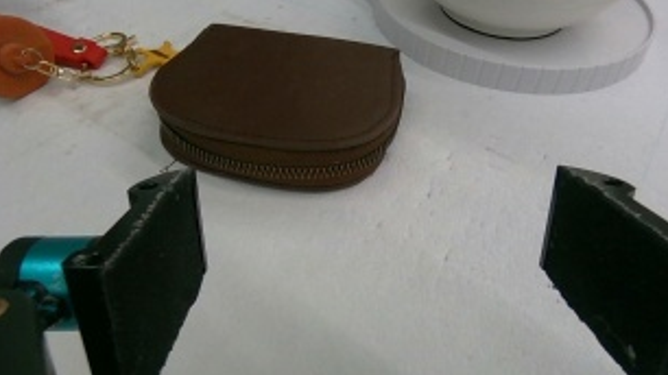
**Question:** Could you tell me whether the pouch would fit into a gap 7in wide? Reply YES or NO.
**Answer:** YES

